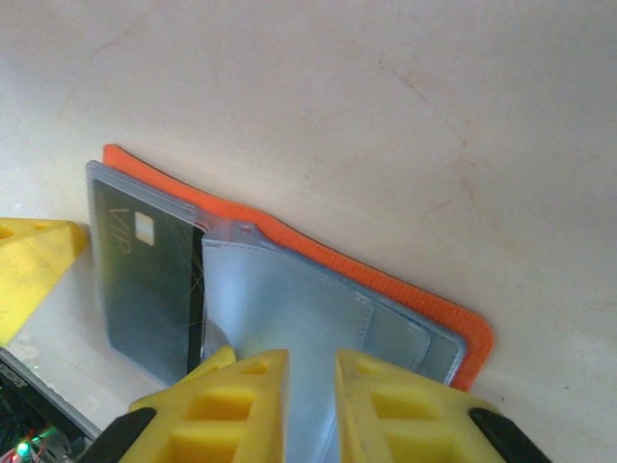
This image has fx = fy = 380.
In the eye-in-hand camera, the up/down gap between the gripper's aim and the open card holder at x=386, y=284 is 16 mm up.
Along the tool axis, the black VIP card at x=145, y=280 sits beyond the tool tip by 51 mm.
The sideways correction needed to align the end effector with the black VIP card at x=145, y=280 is 64 mm to the left.
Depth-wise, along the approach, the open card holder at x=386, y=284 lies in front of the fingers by 13 mm.
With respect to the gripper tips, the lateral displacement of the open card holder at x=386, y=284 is 19 mm to the right.
